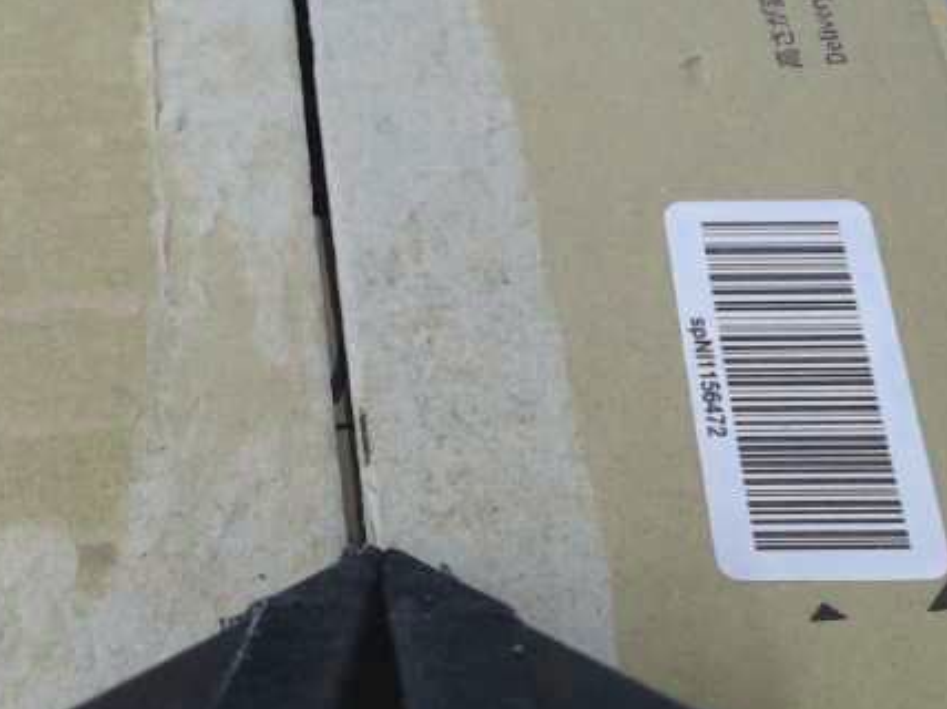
How far off is the barcode label from whoever took this picture? Answer: 18.2 cm
Measure the width of the barcode label from the image. Answer: 2.9 cm
